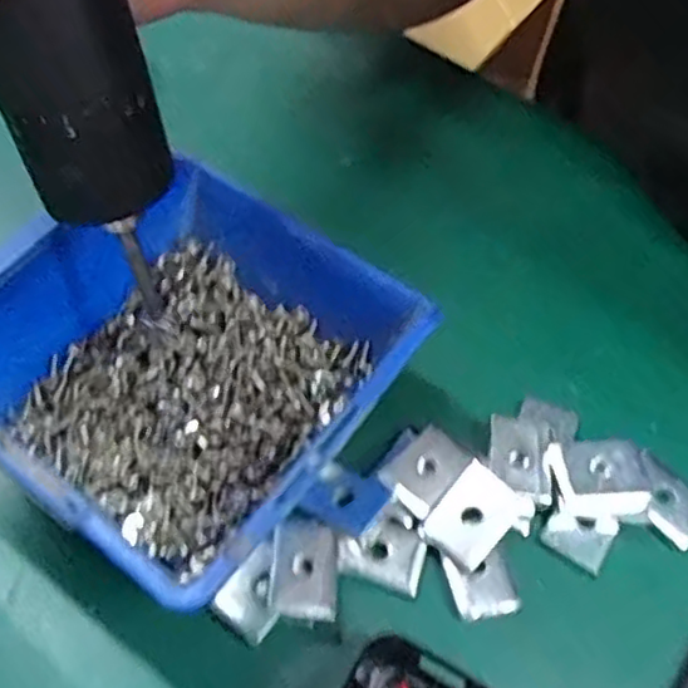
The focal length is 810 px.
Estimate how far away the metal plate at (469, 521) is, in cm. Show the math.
Endpoints: (507, 485), (452, 559)
Actual size: about 2.9 cm
Size in the image = sqrt((507 - 452)^2 + (559 - 485)^2) = 92 px
Distance = focal length * actual size / size in the image = 810 * 2.9 / 92 = 25.5 cm
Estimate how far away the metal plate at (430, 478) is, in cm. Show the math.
Endpoints: (448, 436), (397, 500)
Actual size: about 2.6 cm
Size in the image = sqrt((448 - 397)^2 + (500 - 436)^2) = 82 px
Distance = focal length * actual size / size in the image = 810 * 2.6 / 82 = 25.7 cm
